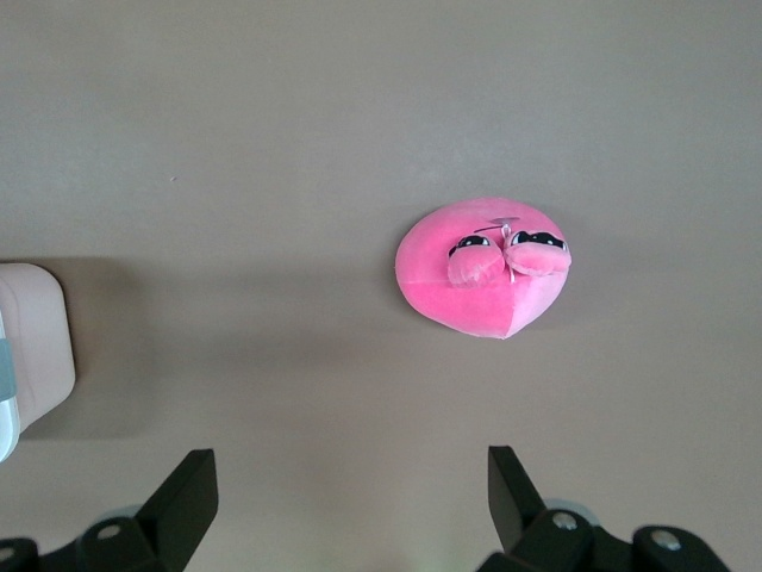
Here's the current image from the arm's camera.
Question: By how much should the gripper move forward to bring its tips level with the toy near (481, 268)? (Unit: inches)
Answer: 9.2 inches.

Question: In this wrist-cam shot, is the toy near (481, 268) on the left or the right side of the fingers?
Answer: Right.

